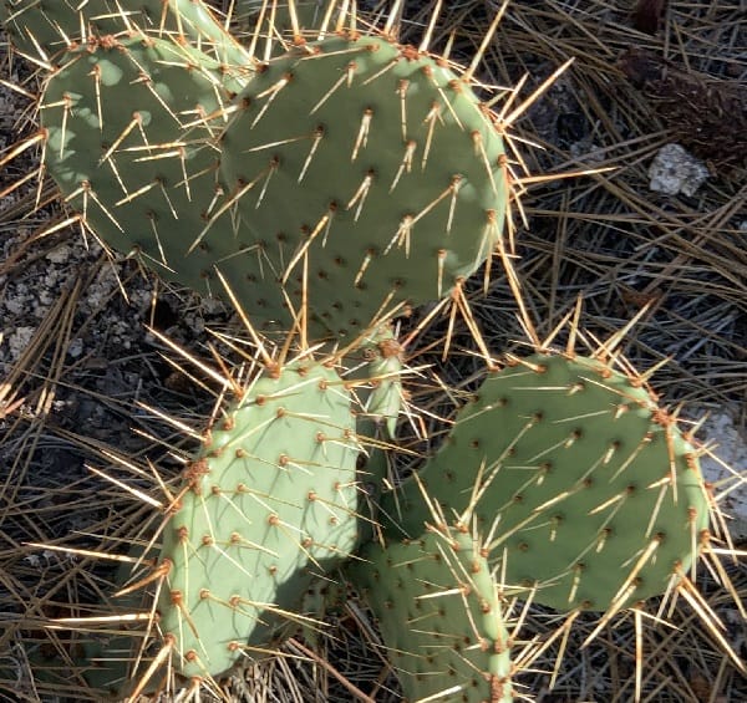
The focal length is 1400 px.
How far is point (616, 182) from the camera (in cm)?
79.9
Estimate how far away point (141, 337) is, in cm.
76.6
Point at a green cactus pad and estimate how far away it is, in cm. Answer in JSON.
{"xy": [572, 482], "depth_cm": 57.3}
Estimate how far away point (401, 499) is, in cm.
64.1
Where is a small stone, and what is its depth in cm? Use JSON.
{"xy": [676, 172], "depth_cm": 79.6}
